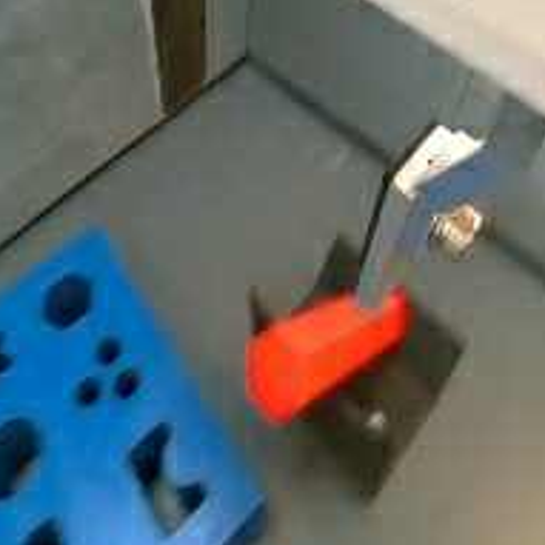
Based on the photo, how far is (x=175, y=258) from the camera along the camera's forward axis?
425 mm

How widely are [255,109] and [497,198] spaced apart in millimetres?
268

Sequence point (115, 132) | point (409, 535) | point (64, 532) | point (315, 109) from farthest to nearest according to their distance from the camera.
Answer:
1. point (315, 109)
2. point (115, 132)
3. point (409, 535)
4. point (64, 532)

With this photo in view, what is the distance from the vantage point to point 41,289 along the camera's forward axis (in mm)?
346

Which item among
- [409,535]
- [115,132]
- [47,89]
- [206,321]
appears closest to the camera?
[409,535]

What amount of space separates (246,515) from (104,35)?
40.5 centimetres

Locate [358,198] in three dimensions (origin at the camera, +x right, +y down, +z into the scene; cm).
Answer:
(8.6, -5.6, 45.8)

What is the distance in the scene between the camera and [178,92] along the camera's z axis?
158 millimetres

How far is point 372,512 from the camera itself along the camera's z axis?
31.6 cm

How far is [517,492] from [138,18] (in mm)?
493

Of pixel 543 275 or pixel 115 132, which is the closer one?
pixel 543 275

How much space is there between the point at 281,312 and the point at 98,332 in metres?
0.154

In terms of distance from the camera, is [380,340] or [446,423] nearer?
[380,340]

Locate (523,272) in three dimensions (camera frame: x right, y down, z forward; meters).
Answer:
(0.222, 0.000, 0.413)

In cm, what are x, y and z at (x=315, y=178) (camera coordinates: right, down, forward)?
(4.4, -7.4, 47.3)

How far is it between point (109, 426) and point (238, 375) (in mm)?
110

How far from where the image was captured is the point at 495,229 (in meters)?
0.424

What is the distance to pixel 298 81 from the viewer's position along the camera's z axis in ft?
1.740

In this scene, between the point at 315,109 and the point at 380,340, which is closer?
the point at 380,340

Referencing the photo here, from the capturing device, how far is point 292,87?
537 mm

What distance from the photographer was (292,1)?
536 millimetres

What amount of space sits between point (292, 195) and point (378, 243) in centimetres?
34.9

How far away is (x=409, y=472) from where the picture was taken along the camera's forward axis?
329mm
